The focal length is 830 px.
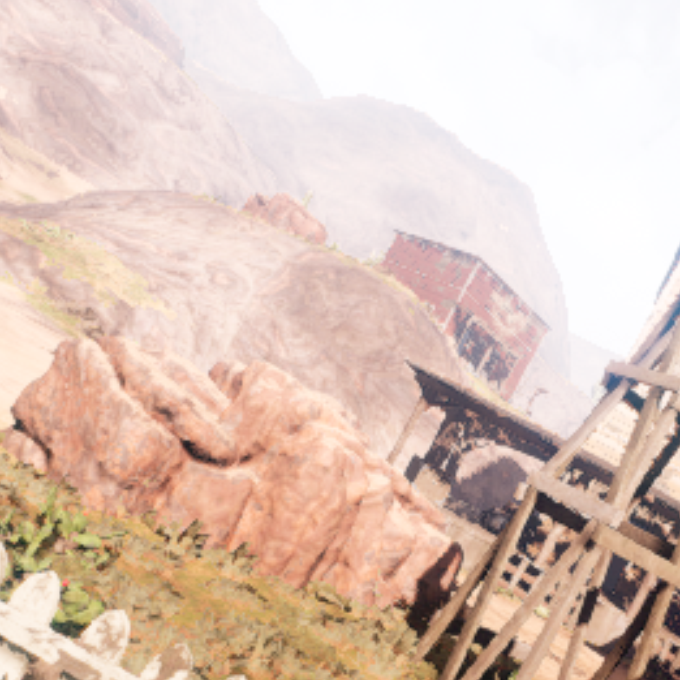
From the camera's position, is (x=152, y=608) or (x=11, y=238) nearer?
(x=152, y=608)

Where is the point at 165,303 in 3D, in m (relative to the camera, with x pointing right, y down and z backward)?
(-6.24, -0.97, -34.73)

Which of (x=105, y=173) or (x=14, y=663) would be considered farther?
(x=105, y=173)

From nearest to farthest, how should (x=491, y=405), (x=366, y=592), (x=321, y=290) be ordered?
(x=366, y=592) < (x=491, y=405) < (x=321, y=290)

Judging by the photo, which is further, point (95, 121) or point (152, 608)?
point (95, 121)

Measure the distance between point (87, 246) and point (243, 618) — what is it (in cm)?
3119

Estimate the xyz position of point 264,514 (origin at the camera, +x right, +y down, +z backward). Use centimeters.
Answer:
(-80, 196, -935)

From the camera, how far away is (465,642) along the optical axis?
7798 millimetres

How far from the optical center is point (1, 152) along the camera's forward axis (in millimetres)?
56539

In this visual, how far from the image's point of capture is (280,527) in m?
9.14

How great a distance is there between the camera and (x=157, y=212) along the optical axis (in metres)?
42.3

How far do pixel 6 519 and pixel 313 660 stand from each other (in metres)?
2.62

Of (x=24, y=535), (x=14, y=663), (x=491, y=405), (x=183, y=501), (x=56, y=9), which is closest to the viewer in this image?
(x=14, y=663)

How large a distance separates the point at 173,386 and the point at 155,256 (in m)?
29.3

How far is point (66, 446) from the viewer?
9.08 metres

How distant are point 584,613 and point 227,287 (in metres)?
29.6

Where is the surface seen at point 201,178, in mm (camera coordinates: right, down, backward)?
(-10154, -11943, -75468)

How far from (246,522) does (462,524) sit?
10.5m

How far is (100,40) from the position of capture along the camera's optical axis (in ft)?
244

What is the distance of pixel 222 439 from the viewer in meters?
9.22

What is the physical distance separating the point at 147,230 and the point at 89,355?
3155cm

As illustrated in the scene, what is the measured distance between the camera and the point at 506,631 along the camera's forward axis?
7.40 metres

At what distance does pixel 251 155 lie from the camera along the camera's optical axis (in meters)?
85.1
